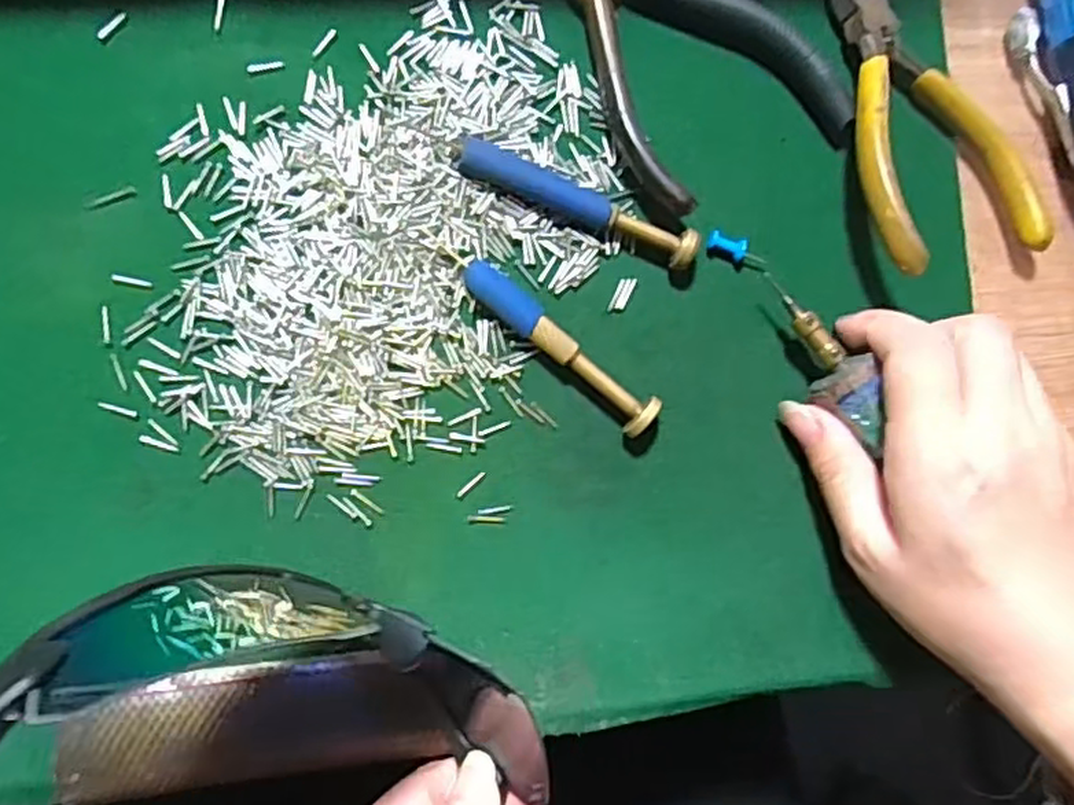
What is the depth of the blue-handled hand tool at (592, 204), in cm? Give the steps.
Edges: (457, 152), (695, 254)
Physical span across the view ≈ 8.8 cm
Apparent span = sqrt((695 - 457)^2 + (254 - 152)^2) = 259 px
Focal length ≈ 810 px
Depth = focal length * physical span / apparent span = 810 * 8.8 / 259 = 27.5 cm
